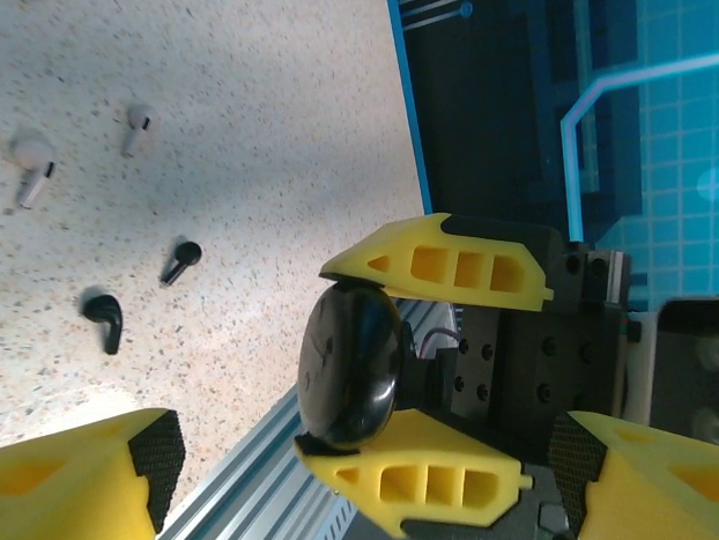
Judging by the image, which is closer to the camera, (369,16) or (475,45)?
(369,16)

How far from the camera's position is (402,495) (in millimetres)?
130

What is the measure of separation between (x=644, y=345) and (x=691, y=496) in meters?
0.092

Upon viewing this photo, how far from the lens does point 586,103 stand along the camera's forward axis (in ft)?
1.996

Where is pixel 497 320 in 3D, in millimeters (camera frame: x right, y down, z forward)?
(54, 20, 177)

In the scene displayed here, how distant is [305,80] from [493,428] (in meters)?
0.357

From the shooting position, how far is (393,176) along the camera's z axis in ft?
1.942

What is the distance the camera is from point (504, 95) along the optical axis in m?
0.647

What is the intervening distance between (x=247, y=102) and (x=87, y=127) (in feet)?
0.453

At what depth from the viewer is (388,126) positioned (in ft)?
1.932

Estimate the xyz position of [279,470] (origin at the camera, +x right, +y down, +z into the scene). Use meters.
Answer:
(-0.064, 0.159, 0.357)

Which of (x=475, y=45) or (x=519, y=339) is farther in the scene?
(x=475, y=45)

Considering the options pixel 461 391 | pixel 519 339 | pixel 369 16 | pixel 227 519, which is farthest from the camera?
pixel 369 16

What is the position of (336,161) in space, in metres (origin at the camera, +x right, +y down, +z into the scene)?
(-0.023, -0.112, 0.464)

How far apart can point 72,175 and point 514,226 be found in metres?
0.216

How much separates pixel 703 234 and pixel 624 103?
0.208m

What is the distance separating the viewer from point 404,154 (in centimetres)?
63.0

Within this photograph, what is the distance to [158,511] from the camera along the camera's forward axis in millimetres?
89

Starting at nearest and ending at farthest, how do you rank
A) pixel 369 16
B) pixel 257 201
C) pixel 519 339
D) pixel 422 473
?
pixel 422 473
pixel 519 339
pixel 257 201
pixel 369 16

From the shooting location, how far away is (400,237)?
133 millimetres

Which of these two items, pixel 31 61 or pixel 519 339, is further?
pixel 31 61

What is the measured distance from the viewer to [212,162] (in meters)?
0.311

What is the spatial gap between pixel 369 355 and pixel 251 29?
33.2cm
